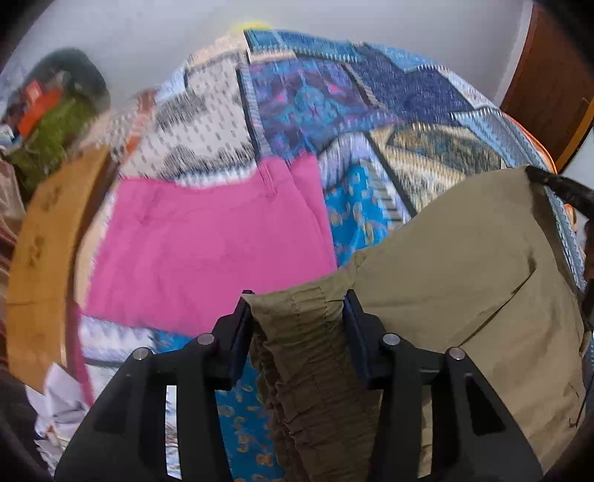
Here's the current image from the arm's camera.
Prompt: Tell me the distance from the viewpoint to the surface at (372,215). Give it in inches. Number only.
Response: 6.4

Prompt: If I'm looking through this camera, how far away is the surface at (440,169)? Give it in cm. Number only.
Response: 15.8

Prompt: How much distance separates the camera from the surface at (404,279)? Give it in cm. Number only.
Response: 12.8

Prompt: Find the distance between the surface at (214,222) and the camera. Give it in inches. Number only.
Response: 8.3

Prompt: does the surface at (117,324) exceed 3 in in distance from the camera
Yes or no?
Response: yes

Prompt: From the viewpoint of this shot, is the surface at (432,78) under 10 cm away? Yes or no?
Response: no

